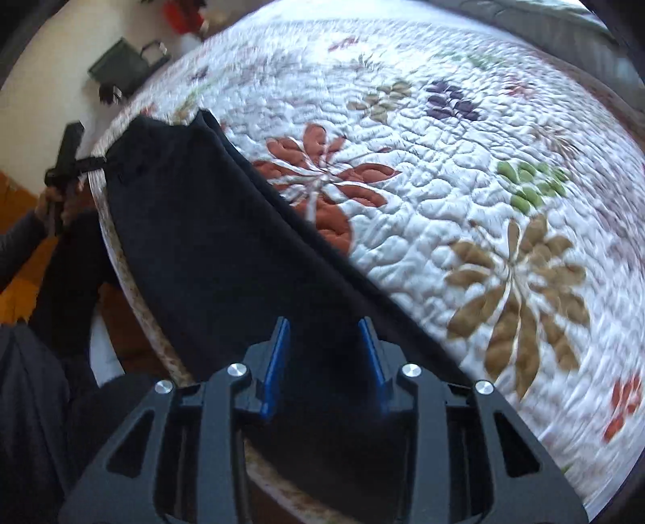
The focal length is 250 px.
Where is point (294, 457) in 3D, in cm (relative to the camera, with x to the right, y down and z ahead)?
(-1.9, 12.1, 12.0)

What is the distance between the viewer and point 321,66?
24.9cm

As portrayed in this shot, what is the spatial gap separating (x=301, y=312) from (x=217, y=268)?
2.83 inches

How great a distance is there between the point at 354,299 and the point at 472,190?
11.2 cm

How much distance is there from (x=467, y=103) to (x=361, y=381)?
10.02 inches

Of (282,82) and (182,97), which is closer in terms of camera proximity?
(282,82)

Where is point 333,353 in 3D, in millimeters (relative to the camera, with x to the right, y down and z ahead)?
(6, 50, 134)

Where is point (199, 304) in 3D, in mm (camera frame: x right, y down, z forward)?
(-89, 28, 160)

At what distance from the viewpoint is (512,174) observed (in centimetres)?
13.9

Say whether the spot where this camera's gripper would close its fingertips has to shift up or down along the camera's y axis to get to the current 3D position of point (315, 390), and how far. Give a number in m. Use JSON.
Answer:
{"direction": "down", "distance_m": 0.036}

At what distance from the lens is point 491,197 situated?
13.9cm

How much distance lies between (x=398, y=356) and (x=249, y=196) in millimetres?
154

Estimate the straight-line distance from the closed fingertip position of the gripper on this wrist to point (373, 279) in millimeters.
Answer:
41

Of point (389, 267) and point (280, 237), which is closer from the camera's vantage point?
point (389, 267)

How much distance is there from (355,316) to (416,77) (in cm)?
25.9

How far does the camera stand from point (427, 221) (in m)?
0.145

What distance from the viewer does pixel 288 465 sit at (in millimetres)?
119

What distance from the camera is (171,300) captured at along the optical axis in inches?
6.51

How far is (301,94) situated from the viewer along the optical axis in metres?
0.229

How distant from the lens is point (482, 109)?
0.166 m

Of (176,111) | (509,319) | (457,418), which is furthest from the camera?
(176,111)

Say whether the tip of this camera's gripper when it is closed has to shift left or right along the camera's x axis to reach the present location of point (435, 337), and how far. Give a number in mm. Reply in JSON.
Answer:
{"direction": "right", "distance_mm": 60}

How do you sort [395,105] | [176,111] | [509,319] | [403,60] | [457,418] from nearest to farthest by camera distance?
[457,418]
[509,319]
[395,105]
[403,60]
[176,111]

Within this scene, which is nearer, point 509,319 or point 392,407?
point 392,407

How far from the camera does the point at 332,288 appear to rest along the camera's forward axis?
0.473ft

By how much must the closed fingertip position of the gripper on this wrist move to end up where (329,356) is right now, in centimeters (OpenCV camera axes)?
(0.2, 1.6, 0.5)
